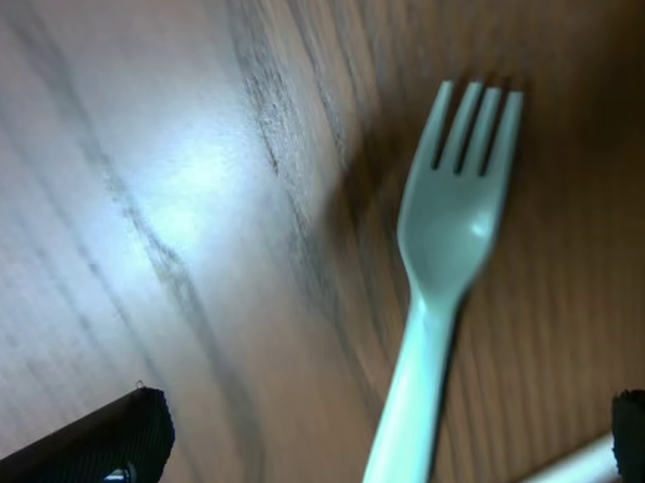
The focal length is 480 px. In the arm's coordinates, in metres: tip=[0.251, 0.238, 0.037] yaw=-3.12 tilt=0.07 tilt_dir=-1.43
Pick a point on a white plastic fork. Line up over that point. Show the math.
White plastic fork: at (456, 190)
Where the gripper would land: (384, 296)
Gap right in the picture ≈ 0.019 m
Gap up in the picture ≈ 0.035 m
Picture right, in the arm's axes = (cos(yaw), sin(yaw)) = (cos(-3.12), sin(-3.12)) = (-1.000, -0.022)
Picture up, in the arm's axes = (-sin(yaw), cos(yaw)) = (0.022, -1.000)
Move = gap right × picture right + gap up × picture up = 0.019 × (-1.000, -0.022) + 0.035 × (0.022, -1.000) = (-0.018, -0.035) m
Goal = tip + move = (0.251, 0.238) + (-0.018, -0.035) = (0.233, 0.203) m
Distance to move = √((-0.018)² + (-0.035)²) = 0.039 m
Lined up before moving (within 0.02 m)? 0.039 ≥ 0.02, so no
